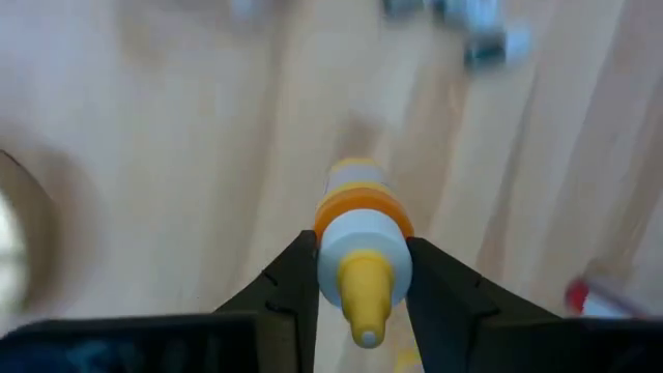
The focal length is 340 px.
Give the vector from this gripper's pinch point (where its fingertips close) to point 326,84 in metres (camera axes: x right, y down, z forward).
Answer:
(-0.016, -0.097, 0.139)

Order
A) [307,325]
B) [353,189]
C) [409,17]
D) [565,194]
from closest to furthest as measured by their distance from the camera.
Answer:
[307,325], [353,189], [409,17], [565,194]

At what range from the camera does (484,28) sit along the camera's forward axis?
0.794ft

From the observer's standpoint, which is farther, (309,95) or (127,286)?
(127,286)

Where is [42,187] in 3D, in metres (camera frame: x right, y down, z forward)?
(-0.229, -0.002, 0.260)

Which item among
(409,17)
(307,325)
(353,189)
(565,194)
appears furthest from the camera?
(565,194)

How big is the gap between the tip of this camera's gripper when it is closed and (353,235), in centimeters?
2.2

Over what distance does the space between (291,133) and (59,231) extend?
204 mm

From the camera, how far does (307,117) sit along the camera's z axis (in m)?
0.253

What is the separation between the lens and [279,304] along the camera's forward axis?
6.2 centimetres

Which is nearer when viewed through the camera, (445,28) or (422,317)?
(422,317)

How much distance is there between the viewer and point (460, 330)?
0.069 metres

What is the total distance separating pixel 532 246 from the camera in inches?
10.66

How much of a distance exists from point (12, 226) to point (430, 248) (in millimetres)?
293

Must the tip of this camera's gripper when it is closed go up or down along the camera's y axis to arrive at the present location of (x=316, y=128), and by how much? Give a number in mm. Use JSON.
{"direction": "up", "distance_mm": 65}

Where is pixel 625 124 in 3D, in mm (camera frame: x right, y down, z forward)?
(224, -50, 255)

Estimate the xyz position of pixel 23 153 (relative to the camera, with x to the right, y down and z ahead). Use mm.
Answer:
(-240, -28, 256)

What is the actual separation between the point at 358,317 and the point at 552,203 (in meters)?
0.253

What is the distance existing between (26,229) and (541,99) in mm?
395

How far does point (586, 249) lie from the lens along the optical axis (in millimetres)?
271

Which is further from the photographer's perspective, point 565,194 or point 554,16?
point 565,194

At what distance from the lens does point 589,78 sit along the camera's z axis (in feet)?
0.817

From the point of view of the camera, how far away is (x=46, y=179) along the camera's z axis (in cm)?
25.9

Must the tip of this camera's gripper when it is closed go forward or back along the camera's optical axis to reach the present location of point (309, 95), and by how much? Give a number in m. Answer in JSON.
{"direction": "forward", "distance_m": 0.141}

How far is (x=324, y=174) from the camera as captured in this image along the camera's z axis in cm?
26.0

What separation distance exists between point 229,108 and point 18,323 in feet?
0.844

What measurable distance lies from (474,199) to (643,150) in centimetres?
13.6
